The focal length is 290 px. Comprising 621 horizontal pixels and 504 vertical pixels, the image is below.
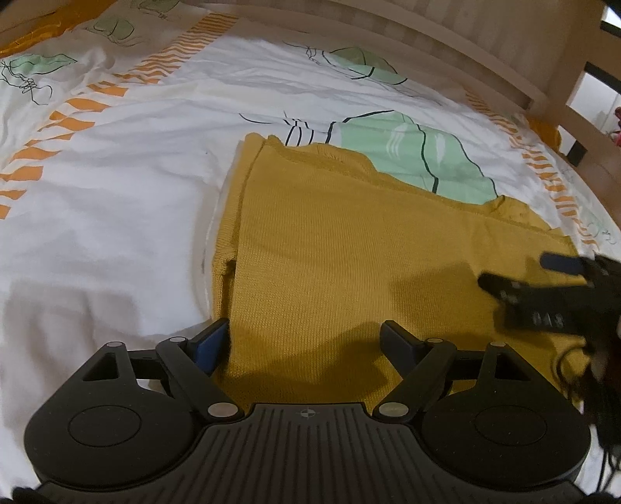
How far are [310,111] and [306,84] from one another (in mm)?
132

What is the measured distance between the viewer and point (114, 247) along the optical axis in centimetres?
13.8

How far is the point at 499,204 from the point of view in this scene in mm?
281

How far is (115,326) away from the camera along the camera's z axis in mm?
112

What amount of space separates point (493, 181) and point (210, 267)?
0.35m

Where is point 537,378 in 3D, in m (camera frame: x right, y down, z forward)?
(0.069, 0.036, 0.061)

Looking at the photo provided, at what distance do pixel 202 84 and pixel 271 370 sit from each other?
0.34m

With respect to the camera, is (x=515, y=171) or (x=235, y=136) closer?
(x=235, y=136)

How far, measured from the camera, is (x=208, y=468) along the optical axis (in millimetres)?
41

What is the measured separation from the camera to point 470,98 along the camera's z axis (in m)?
0.69

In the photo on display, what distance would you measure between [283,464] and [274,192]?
0.17m

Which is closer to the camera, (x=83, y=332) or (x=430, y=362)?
(x=430, y=362)

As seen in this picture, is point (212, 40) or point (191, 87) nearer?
point (191, 87)

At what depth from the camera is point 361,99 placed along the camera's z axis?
36.8 centimetres

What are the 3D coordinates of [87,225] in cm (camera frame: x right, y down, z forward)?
(-13.8, -2.1, 14.1)

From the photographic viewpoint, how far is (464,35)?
0.71 m

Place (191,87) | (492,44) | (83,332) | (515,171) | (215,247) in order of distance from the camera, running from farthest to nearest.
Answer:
(492,44)
(515,171)
(191,87)
(215,247)
(83,332)

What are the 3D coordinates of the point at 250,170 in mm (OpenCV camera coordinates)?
(-42, -65, 202)

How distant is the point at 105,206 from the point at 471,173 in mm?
393

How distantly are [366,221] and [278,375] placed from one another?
0.400 ft

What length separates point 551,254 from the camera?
0.19 m

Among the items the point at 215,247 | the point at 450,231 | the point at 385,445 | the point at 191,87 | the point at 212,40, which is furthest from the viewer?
the point at 212,40

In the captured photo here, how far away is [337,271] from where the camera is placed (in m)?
0.16
